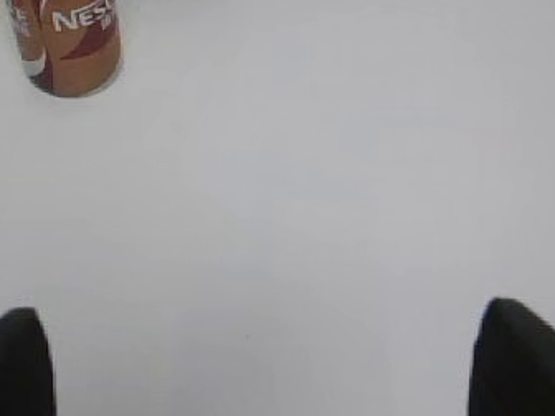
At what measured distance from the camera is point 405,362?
1.224 feet

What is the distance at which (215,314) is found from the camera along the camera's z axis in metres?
0.382

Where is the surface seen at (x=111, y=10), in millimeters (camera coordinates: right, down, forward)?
(-89, -106, 436)

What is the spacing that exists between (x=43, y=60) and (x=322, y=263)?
0.188m

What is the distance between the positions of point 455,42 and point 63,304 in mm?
284

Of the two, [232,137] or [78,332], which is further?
[232,137]

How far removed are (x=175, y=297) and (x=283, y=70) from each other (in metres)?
0.164

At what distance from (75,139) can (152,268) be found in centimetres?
9.4

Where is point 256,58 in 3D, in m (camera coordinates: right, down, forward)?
(-0.012, -0.090, 0.485)

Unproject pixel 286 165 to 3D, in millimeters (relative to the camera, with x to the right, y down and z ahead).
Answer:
(5, -23, 437)

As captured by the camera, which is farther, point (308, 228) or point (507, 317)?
point (308, 228)

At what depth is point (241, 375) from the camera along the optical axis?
36.5 cm

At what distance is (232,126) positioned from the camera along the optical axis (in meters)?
0.452

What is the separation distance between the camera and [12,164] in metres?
0.429

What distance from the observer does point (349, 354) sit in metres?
0.374

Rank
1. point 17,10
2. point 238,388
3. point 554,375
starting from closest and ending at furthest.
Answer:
point 554,375 < point 238,388 < point 17,10

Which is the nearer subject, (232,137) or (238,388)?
(238,388)

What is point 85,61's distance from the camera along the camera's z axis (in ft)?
1.449

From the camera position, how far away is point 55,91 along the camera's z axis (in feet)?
1.494

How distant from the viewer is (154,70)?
0.475m

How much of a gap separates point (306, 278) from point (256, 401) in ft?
0.223

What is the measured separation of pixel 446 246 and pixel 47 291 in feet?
0.649

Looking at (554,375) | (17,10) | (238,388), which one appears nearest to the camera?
(554,375)
